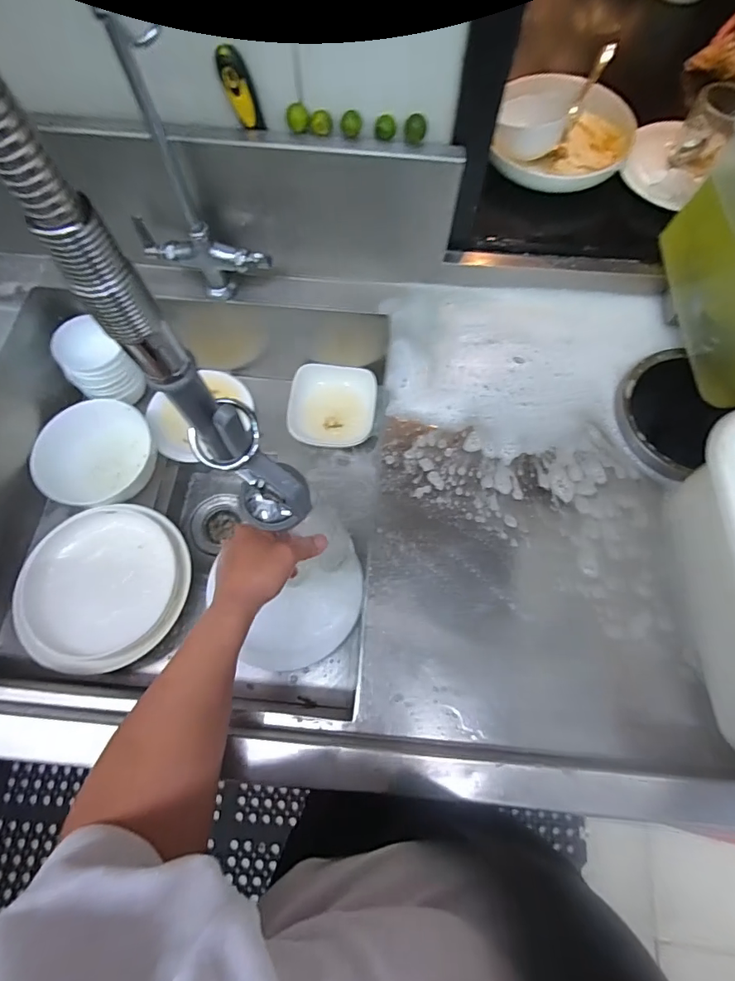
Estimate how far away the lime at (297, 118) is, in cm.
54.7
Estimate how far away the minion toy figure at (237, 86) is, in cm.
52.2
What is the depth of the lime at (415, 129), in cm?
54.8
